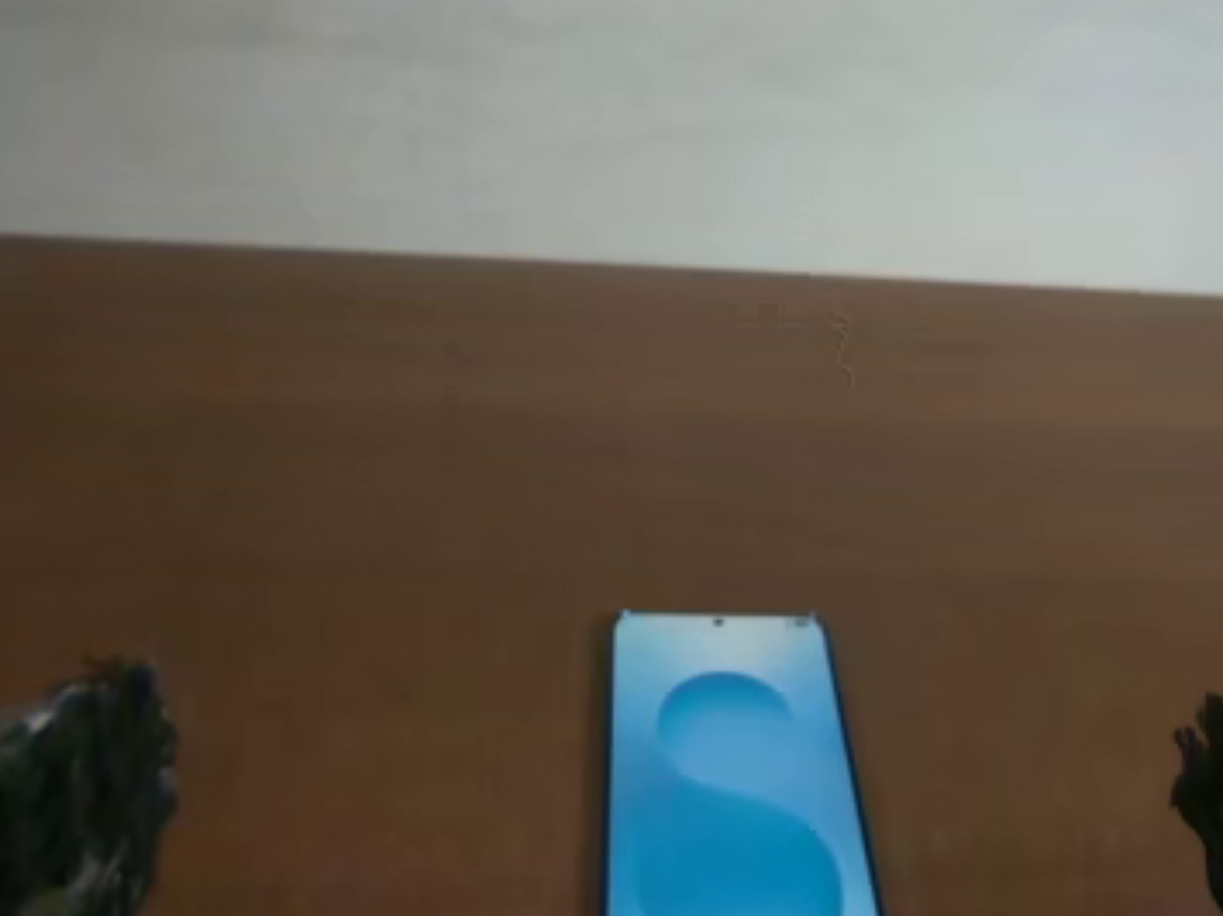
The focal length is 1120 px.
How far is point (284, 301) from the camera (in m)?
0.57
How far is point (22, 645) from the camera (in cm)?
36.3
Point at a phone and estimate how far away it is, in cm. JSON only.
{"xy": [742, 879], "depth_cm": 30.3}
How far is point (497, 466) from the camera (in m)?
0.47
